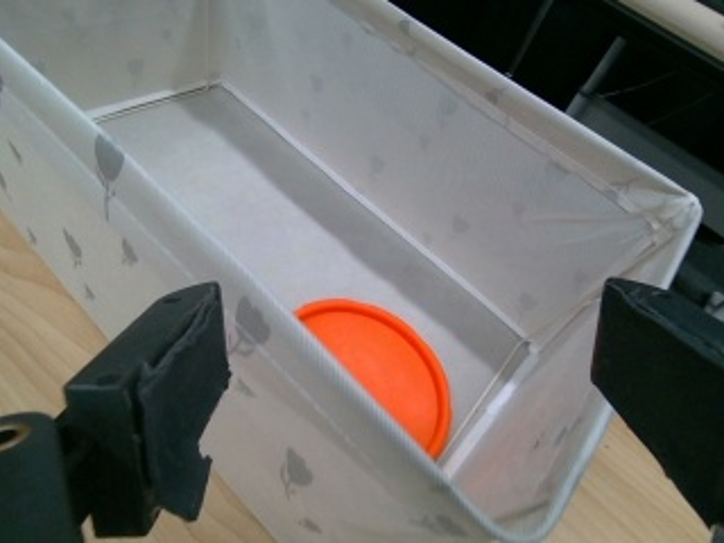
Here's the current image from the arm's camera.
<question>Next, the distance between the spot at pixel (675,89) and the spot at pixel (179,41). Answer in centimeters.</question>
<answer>167.6cm.</answer>
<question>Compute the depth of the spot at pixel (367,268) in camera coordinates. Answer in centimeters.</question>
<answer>45.4cm.</answer>
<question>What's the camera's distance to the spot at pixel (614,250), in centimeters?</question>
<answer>36.1cm.</answer>
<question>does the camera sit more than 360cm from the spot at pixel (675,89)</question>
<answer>Nope.</answer>
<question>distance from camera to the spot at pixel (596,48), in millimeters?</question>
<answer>1831mm.</answer>
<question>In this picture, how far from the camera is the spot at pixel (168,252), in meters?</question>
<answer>0.201m.</answer>
